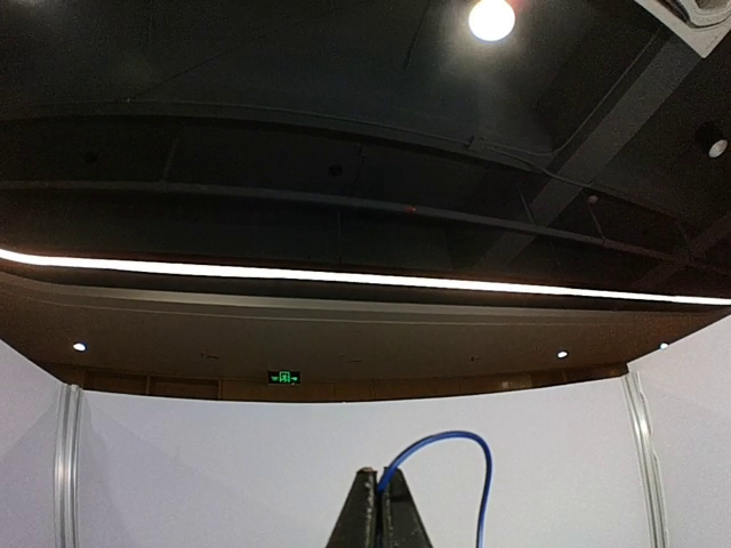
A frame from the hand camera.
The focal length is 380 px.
The camera sees the point at [705, 276] at a depth of 3.36 metres.
The picture puts the point at [417, 177] at a depth of 2.80 metres.
The camera is separated from the point at [342, 475] by 0.57 metres.
